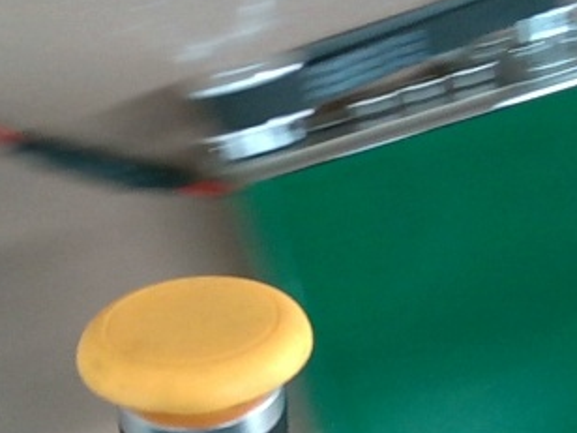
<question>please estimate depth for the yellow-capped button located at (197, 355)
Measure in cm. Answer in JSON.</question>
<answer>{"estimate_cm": 10.8}</answer>
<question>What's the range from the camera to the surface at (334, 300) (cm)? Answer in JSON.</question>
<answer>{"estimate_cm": 21.4}</answer>
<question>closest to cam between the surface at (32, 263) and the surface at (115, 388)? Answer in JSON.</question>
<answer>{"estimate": "surface at (115, 388)"}</answer>
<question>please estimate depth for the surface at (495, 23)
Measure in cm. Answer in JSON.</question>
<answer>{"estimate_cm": 22.4}</answer>
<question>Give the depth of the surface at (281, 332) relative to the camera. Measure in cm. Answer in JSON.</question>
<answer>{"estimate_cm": 11.4}</answer>
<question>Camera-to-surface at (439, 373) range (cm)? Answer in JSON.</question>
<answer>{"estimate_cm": 22.9}</answer>
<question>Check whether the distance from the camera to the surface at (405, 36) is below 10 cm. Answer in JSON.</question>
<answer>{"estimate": false}</answer>
